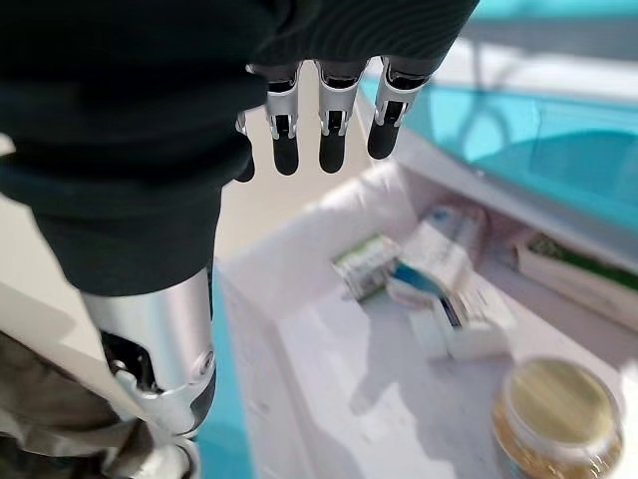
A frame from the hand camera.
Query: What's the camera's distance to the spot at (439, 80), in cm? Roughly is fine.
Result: ~21 centimetres.
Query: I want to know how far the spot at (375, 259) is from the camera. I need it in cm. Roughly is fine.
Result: ~33 centimetres.
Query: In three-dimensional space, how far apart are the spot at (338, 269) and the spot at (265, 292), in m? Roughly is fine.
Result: ~0.08 metres.
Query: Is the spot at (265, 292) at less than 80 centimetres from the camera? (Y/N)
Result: Y.
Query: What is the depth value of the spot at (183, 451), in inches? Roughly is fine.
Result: ~33 inches.
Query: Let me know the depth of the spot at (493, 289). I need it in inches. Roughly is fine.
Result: ~11 inches.
